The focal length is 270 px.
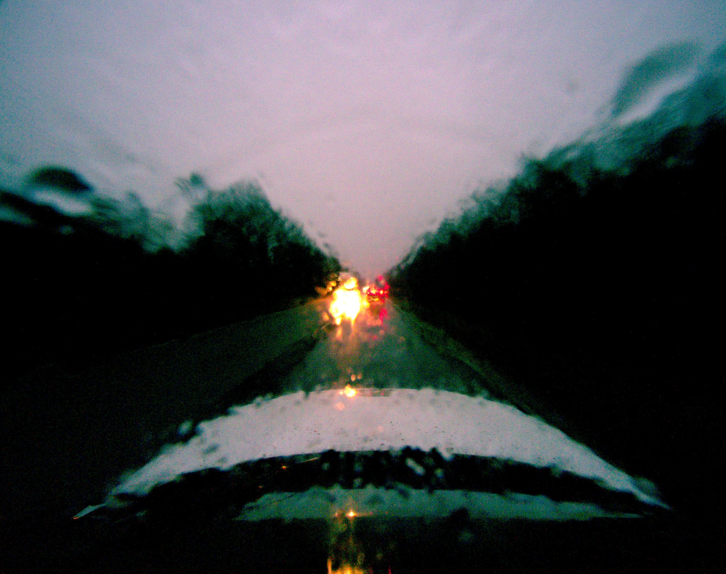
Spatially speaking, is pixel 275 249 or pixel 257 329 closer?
pixel 257 329

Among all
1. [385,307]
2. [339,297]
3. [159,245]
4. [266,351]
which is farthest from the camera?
[339,297]

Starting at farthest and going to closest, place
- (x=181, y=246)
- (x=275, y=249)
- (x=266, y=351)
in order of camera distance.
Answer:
1. (x=275, y=249)
2. (x=181, y=246)
3. (x=266, y=351)

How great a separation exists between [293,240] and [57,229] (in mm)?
28523

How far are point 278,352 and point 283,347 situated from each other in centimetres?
75

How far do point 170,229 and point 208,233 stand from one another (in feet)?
14.6

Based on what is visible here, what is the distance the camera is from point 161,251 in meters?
13.2

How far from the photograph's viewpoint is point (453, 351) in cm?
653

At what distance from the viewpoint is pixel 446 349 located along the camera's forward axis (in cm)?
686

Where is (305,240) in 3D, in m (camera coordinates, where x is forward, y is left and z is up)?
(36.77, 8.48, 5.94)

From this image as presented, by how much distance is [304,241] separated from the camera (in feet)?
121

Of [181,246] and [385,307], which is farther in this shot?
[385,307]

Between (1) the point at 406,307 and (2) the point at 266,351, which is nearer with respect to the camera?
(2) the point at 266,351

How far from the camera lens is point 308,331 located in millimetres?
9484

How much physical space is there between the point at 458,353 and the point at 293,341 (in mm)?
4467

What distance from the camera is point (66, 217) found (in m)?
9.07

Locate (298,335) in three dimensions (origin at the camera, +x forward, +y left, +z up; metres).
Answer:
(8.70, 2.23, -1.59)

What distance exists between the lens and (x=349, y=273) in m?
42.6

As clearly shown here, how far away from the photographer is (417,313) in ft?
45.3

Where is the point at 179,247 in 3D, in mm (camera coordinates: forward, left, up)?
(16298, 11337, 2238)

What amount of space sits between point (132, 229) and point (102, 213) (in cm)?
107

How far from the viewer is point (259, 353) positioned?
6.30 m

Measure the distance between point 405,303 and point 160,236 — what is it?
16820 millimetres
